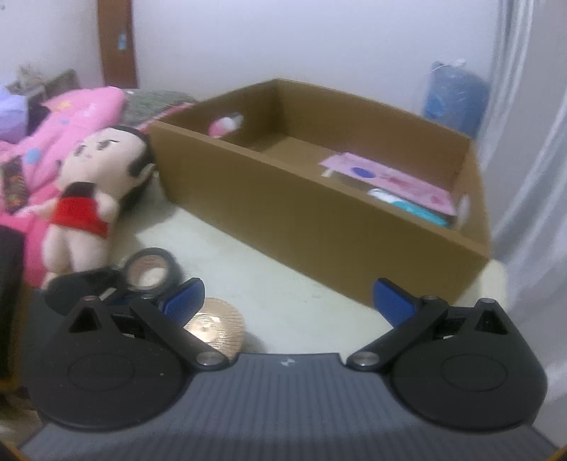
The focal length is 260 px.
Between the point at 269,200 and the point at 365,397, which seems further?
the point at 269,200

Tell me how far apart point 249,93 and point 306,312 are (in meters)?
0.368

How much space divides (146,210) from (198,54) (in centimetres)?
169.5

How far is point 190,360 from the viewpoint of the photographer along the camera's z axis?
0.056 m

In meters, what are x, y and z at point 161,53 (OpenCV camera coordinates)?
(-0.983, -1.341, 1.651)

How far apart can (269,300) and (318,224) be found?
93 mm

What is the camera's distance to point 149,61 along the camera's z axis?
1757 mm

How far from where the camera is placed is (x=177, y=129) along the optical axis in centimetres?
26.5

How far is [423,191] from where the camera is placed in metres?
0.358

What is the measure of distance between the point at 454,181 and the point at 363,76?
0.986 metres

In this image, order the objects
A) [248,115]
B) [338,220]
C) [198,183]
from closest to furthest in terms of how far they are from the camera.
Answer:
1. [338,220]
2. [198,183]
3. [248,115]

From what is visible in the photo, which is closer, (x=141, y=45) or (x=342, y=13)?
(x=342, y=13)

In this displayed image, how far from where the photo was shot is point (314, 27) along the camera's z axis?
1.074 meters

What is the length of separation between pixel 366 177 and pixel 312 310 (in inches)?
7.85

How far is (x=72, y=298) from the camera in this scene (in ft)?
0.597

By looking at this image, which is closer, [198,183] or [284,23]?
[198,183]

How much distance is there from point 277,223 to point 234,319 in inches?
4.05

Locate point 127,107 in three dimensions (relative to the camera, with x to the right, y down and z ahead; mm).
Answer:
(-501, -360, 682)

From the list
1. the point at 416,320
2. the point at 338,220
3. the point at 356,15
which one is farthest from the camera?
the point at 356,15

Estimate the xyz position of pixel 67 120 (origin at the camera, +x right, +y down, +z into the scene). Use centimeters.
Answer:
(-73.4, -33.8, 62.3)

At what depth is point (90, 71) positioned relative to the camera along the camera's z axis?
196.0cm

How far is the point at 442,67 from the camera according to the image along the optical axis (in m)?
0.801

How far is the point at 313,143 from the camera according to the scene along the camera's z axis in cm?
49.4
